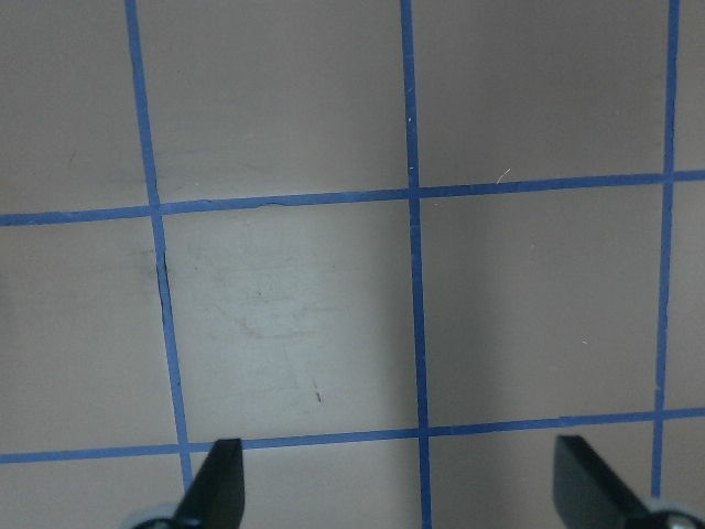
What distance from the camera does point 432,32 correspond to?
1.489 feet

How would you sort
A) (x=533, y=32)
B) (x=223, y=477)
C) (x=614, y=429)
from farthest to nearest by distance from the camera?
(x=614, y=429) > (x=533, y=32) > (x=223, y=477)

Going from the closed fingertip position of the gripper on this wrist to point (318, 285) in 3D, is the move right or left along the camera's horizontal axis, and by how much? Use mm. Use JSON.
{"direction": "left", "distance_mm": 49}

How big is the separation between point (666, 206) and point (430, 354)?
0.266 metres

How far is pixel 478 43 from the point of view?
1.497 feet

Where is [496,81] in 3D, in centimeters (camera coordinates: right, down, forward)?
(12.6, -16.6, 46.2)

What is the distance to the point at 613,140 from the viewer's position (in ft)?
1.551

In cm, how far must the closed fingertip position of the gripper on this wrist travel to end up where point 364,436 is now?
37.1

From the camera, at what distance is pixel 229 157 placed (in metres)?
0.466

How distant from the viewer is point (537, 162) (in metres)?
0.474

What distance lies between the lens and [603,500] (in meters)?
0.116

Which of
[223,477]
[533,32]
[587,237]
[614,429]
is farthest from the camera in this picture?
[614,429]

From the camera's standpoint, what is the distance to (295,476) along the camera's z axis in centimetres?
51.8

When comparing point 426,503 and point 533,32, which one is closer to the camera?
point 533,32

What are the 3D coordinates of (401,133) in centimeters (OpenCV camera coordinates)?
(4.0, -11.9, 46.7)

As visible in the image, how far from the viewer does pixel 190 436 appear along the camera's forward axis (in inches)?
20.00

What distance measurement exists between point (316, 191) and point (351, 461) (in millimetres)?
273

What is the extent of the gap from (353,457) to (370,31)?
40.8cm

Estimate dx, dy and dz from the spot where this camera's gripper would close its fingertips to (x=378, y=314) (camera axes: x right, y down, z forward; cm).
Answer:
(0.9, -0.9, 33.3)

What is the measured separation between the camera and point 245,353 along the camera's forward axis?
49.6 cm

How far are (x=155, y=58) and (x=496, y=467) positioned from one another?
0.511m

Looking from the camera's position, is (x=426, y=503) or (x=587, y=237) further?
(x=426, y=503)

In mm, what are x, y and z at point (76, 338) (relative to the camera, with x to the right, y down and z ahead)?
(-270, 72, 489)

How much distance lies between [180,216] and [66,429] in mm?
244

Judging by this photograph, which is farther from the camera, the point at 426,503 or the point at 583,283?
the point at 426,503

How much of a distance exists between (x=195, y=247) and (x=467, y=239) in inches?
10.11

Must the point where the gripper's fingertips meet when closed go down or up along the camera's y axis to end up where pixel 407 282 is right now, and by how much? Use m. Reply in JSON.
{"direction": "up", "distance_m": 0.040}
